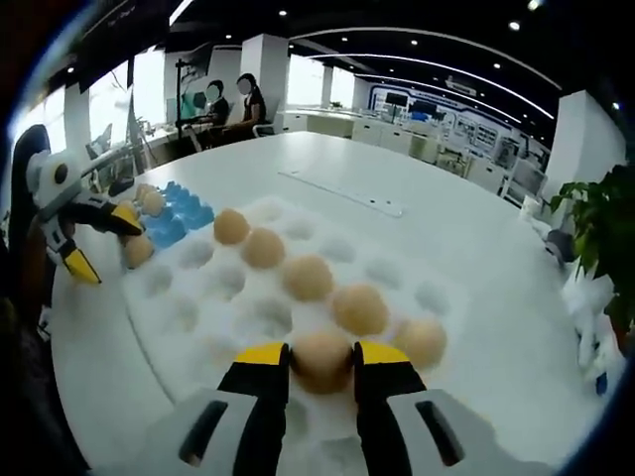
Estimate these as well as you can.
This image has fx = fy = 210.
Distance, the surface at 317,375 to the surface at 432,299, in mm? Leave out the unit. 122
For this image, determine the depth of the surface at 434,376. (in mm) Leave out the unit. 110
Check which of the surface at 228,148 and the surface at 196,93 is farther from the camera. surface at 196,93
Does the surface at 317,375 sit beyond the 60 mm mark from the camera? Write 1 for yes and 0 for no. 1
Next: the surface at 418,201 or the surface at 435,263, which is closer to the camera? surface at 435,263
